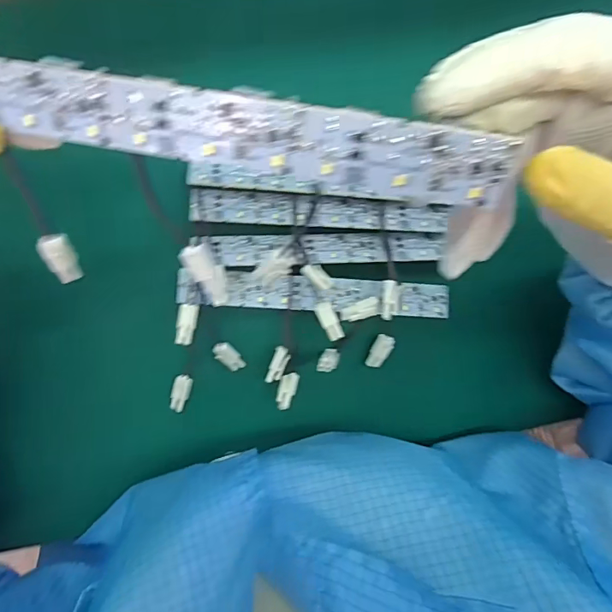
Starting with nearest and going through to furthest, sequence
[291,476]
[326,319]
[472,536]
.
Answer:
[472,536] < [291,476] < [326,319]

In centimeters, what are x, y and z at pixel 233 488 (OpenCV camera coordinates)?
(-3.9, 9.6, 24.9)

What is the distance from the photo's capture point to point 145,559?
224mm

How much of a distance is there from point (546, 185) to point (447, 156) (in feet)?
0.097

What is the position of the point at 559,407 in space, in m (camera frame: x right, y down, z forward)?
(0.198, 0.080, 0.383)

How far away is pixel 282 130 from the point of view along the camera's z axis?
0.152 meters

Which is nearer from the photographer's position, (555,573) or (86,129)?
(86,129)

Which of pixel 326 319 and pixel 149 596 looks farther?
pixel 326 319

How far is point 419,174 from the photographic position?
0.507 feet

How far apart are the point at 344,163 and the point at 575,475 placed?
0.240m

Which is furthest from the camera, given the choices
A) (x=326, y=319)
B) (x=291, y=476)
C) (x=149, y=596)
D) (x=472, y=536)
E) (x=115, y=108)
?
(x=326, y=319)

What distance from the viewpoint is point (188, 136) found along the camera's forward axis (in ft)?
0.519

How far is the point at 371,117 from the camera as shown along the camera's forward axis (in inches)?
5.77

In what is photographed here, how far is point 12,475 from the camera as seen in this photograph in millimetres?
330

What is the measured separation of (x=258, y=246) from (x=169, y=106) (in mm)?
180

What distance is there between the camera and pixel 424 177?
15.5cm

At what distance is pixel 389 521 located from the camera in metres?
0.242

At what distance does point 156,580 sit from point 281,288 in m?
0.191

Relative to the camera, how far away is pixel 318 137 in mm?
151

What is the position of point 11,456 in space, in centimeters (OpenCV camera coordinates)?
(-20.8, 10.6, 32.6)

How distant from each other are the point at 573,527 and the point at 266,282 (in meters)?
0.232

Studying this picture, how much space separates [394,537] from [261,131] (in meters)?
0.199

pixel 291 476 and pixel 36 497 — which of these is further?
pixel 36 497
